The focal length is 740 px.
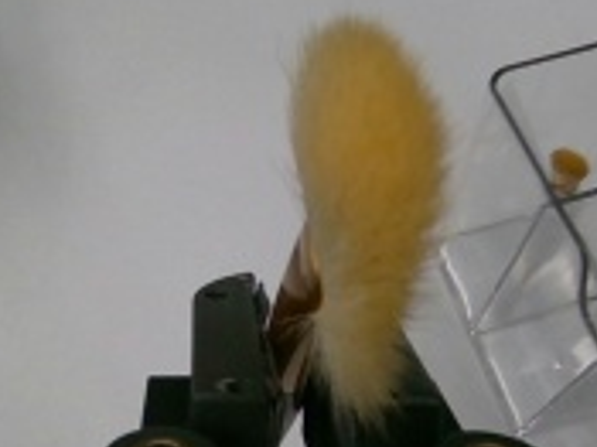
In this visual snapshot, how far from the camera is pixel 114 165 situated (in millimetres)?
325

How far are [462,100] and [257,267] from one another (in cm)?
12.2

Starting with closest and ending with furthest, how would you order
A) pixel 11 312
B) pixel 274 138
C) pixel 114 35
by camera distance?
pixel 11 312 → pixel 274 138 → pixel 114 35

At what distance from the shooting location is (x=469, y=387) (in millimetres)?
280

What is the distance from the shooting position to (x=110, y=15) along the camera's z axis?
368 mm

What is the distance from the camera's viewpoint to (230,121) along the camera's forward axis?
33.8 centimetres

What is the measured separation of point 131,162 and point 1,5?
0.402 ft

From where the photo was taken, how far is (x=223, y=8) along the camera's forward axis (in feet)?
1.218

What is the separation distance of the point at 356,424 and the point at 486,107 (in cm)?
17.0

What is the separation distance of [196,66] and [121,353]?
0.474 feet

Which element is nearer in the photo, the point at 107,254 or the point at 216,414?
the point at 216,414

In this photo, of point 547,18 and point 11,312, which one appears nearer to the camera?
point 11,312

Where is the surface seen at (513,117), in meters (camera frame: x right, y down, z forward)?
(0.058, -0.029, 0.215)

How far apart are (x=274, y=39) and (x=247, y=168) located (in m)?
0.074

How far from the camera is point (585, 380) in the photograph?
0.209 meters

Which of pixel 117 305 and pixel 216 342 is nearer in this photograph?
pixel 216 342

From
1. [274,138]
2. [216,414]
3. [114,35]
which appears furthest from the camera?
[114,35]

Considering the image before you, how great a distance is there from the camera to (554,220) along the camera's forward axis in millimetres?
207

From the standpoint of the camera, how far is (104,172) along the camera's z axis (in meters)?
0.324

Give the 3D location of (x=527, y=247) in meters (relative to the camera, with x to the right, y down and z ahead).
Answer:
(0.066, 0.008, 0.228)

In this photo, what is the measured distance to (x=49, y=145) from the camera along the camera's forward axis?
33.0 cm

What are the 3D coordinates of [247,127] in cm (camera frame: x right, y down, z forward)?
(-2.4, -4.2, 33.7)

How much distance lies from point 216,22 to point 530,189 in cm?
20.4
